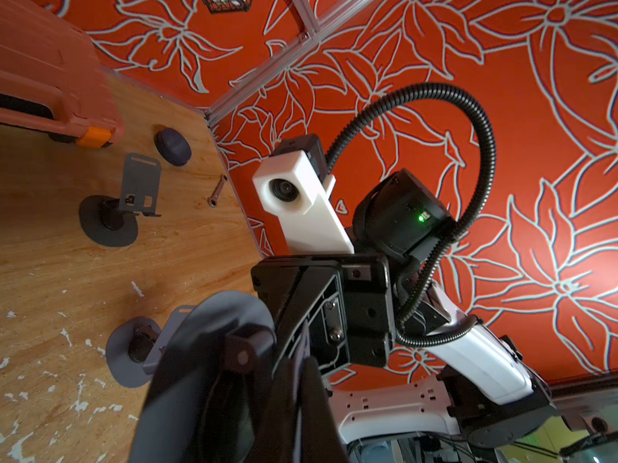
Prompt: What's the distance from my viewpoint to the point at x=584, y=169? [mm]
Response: 580 millimetres

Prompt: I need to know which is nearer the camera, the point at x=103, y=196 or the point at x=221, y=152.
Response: the point at x=103, y=196

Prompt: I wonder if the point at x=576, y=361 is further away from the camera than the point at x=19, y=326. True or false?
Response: true

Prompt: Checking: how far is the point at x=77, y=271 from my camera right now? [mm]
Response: 330 millimetres

